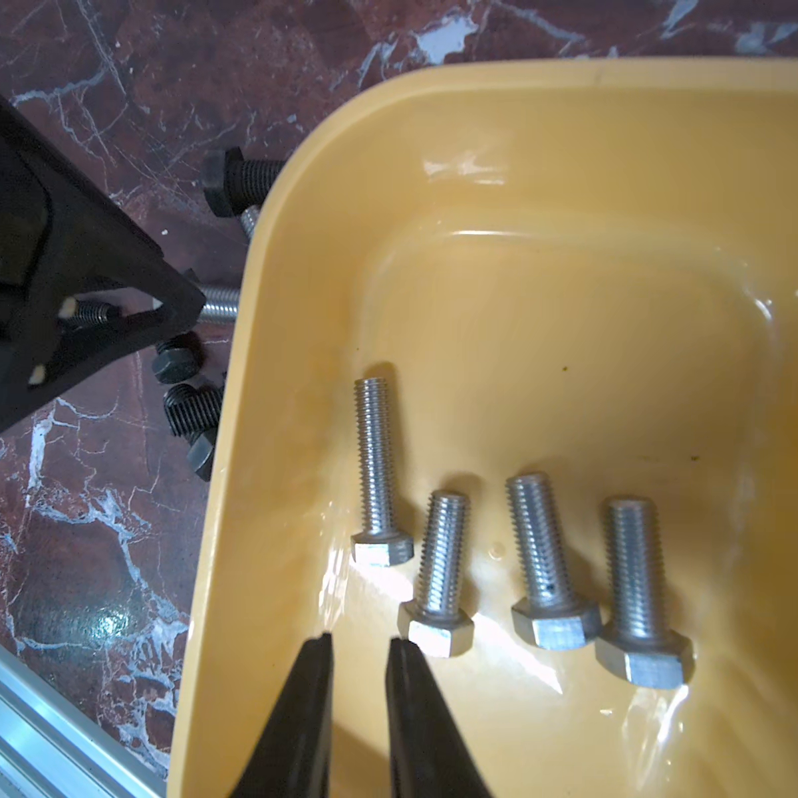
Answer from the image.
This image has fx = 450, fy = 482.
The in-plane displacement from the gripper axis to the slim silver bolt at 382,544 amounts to 8mm right and 25mm down.
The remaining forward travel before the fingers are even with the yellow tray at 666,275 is 84mm.
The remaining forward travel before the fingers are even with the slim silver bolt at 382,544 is 59mm.
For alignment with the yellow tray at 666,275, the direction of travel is right.
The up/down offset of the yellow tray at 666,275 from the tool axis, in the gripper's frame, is 57mm up.
